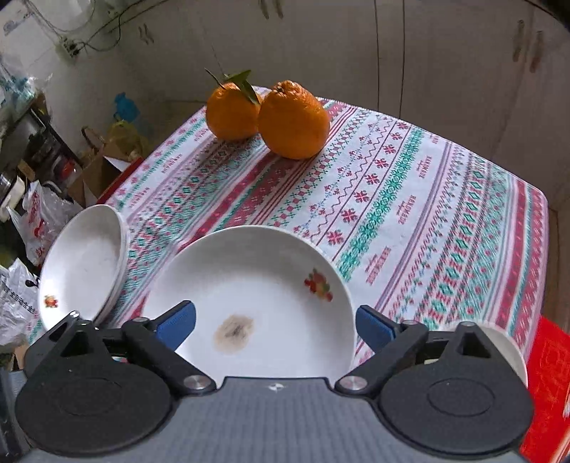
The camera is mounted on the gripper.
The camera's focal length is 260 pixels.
Quick one: how much further out is the point at [384, 185] than the point at [453, 228] (inches)? -> The point at [384, 185] is 1.6 inches farther back.
Need the closer of the point at [374, 66] and the point at [197, 324] to the camera. -> The point at [197, 324], it seems.
Give the depth of the point at [422, 224] relative to the camera. Give it in inches. -> Estimated at 9.2 inches.
In this picture, how far from the camera is the point at [263, 159] (inches)? -> The depth is 12.5 inches.
